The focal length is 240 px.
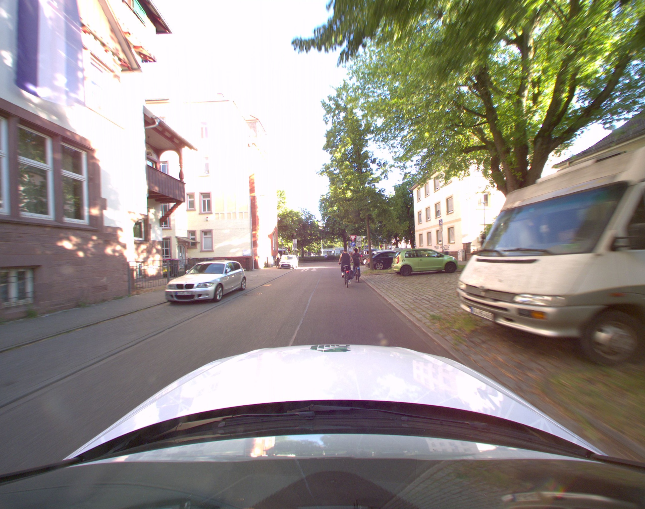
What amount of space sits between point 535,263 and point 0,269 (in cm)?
1068

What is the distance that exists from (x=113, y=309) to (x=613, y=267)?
1102 centimetres

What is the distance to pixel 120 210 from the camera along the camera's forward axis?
8.98 m

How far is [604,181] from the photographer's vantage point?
117 inches

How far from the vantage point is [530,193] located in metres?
4.00

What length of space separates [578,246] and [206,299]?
8880 millimetres

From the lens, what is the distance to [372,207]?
606 inches

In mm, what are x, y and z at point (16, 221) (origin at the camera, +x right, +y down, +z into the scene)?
(-7686, -780, 5980)

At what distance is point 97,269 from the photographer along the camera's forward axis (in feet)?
26.2

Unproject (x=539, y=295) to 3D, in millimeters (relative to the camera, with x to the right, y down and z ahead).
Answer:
(2667, 525, 3023)

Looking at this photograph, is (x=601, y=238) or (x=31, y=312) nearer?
(x=601, y=238)

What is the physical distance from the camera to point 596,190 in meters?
3.03

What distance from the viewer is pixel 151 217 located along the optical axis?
15240mm

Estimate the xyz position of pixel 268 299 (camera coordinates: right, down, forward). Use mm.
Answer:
(-2065, 1597, 8472)

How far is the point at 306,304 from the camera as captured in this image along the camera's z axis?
725 cm

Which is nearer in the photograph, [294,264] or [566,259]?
[566,259]

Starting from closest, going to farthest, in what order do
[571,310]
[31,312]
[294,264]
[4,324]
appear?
[571,310] → [4,324] → [31,312] → [294,264]

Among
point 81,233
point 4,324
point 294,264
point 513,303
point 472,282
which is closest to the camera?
point 513,303

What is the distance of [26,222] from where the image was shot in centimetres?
622

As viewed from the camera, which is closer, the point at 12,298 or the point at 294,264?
the point at 12,298

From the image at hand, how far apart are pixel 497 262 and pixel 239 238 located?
81.5 ft

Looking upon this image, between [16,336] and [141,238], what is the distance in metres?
11.3

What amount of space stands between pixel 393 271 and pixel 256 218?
16102mm
